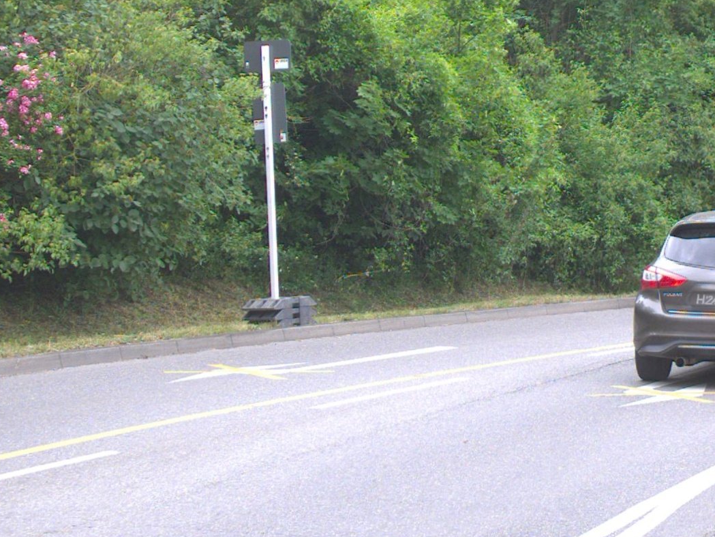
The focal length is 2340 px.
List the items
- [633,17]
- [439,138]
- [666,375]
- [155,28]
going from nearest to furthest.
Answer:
[666,375]
[155,28]
[439,138]
[633,17]

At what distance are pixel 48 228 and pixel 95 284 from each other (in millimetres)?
1980

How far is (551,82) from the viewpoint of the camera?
34.0 m

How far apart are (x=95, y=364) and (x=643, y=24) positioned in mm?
17352

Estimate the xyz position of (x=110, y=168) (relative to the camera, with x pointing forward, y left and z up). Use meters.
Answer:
(23.54, 2.48, 1.00)

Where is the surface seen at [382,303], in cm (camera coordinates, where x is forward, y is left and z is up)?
(2937, -31, -43)

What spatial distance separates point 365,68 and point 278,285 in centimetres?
287

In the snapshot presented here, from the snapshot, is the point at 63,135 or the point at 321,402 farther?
the point at 63,135

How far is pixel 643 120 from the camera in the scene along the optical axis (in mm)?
34639

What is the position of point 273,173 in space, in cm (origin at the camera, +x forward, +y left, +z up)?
(2790, 100, 113)

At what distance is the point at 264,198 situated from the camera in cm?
2439

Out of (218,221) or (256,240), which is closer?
(218,221)

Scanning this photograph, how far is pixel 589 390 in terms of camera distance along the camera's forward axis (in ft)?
64.5

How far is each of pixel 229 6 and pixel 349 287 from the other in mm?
4130

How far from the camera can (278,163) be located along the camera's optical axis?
28126 millimetres

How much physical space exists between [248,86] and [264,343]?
4051mm

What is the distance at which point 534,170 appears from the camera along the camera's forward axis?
31.4 metres

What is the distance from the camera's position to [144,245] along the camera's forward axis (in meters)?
24.6

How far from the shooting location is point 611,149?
110ft

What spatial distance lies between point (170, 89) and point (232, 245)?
3898 millimetres

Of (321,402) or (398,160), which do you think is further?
(398,160)

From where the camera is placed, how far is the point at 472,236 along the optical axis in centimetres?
3016

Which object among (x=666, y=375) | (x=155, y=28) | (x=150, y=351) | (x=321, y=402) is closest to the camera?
(x=321, y=402)
